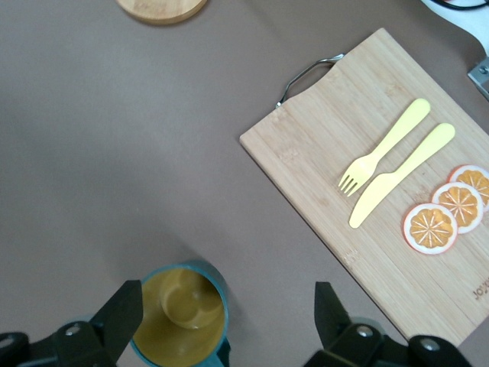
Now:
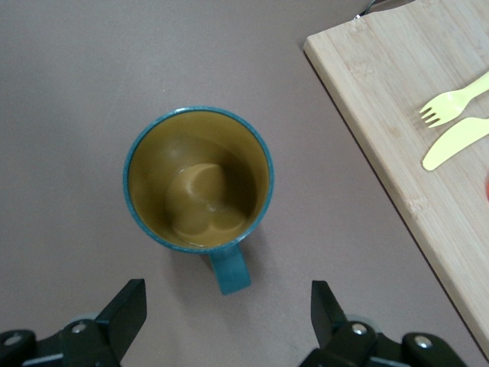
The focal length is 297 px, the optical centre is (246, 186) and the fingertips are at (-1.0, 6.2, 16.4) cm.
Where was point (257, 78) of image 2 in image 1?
[208, 179]
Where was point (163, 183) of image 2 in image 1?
[157, 296]
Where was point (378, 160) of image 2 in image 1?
[315, 229]
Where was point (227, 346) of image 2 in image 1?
out of view
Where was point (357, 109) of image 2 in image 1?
[291, 191]
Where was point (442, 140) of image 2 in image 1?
[362, 199]
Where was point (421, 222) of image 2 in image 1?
[355, 271]
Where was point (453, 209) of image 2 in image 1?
[379, 253]
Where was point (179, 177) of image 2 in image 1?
[167, 279]
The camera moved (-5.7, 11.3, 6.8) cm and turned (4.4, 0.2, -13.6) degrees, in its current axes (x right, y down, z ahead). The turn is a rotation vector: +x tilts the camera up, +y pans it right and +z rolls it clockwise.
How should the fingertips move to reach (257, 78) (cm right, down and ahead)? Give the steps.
Match in image 1: (208, 179)
Lens distortion: small
With the camera's turn undone = (208, 179) rotated by (-4.4, -0.2, 13.6) degrees = (207, 193)
Disparity in y = 193 - 78 = 115 px
Pixels from centre = 193 - 186 = 7 px
Depth = (focal length · move down - pixels from centre · move ahead) / disparity = (297 · 11.3 - 7 · 6.8) / 115 = (3356.1 - 47.6) / 115 = 3308.5 / 115 = 28.8 cm
Right of the camera = (x - centre x) · depth / focal length = (257 - 246) · 28.8 / 297 = 1.1 cm
Down from the camera = (y - centre y) · depth / focal length = (78 - 186) · 28.8 / 297 = -10.5 cm
Offset = (right, down, depth) - fingertips = (1.1, -10.5, 28.8) - (-1.0, 6.2, 16.4) = (2.1, -16.7, 12.4) cm
Between the fingers? no
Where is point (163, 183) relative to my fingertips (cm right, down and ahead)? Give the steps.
Match in image 1: (157, 296)
Lens distortion: small
With the camera's turn undone = (157, 296) rotated by (-4.4, -0.2, 13.6) degrees = (126, 297)
Disparity in y = 297 - 183 = 114 px
Pixels from centre = 297 - 186 = 111 px
Depth = (focal length · move down - pixels from centre · move ahead) / disparity = (297 · 11.3 - 111 · 6.8) / 114 = (3356.1 - 754.8) / 114 = 2601.3 / 114 = 22.8 cm
Right of the camera = (x - centre x) · depth / focal length = (163 - 246) · 22.8 / 297 = -6.4 cm
Down from the camera = (y - centre y) · depth / focal length = (183 - 186) · 22.8 / 297 = -0.2 cm
Offset = (right, down, depth) - fingertips = (-6.4, -0.2, 22.8) - (-1.0, 6.2, 16.4) = (-5.4, -6.4, 6.4) cm
Between the fingers? no
